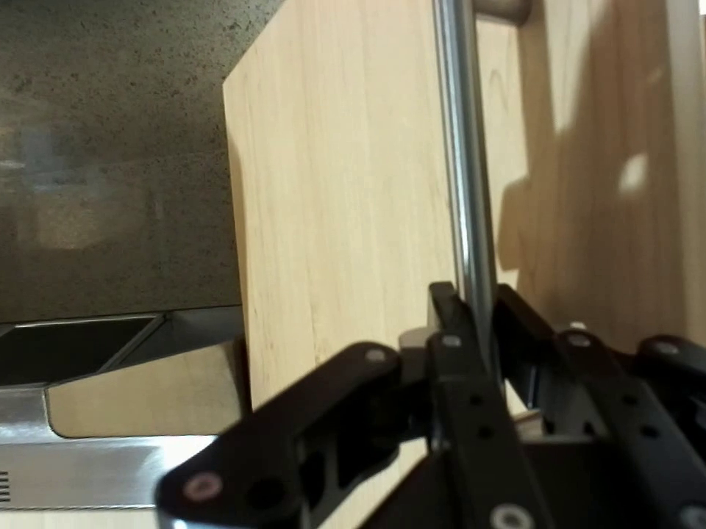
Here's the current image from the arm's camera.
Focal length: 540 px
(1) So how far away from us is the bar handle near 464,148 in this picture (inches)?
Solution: 5.7
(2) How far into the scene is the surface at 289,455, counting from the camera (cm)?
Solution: 9.1
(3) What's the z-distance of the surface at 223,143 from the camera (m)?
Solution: 0.791
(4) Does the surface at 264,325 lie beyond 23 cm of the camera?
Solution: Yes
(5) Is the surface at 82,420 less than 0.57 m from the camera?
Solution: Yes
